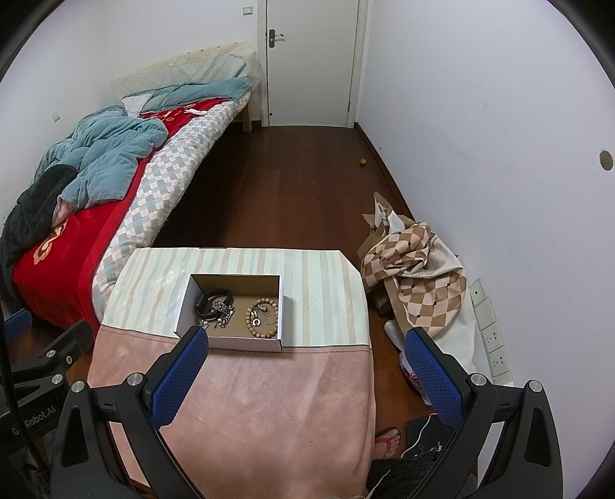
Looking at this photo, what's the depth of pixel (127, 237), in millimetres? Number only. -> 527
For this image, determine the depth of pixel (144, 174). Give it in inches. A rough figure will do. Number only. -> 27
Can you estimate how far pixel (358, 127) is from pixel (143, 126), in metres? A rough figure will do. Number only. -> 1.92
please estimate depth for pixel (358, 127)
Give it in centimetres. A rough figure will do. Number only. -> 202
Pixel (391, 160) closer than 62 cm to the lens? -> nope
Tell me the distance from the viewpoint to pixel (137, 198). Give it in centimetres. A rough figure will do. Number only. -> 62
